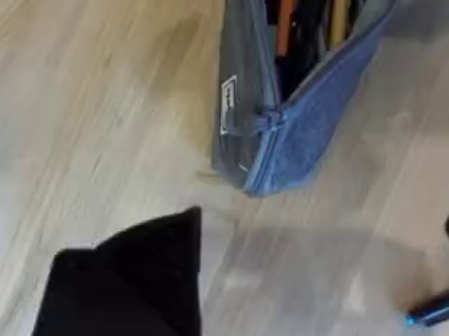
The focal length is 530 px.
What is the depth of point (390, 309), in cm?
37.6
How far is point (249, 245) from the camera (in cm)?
39.2
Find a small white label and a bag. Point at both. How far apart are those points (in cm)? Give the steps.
Small white label: at (228, 88), depth ≈ 35.7 cm
Bag: at (273, 108), depth ≈ 30.7 cm
Difference in the image plane ≈ 3.3 cm
Depth difference = 35.7 − 30.7 = 5.0 cm
Distance = √(difference in the image plane² + depth difference²) = √(3.3² + 5.0²) = 6.0 cm
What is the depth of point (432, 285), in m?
0.375
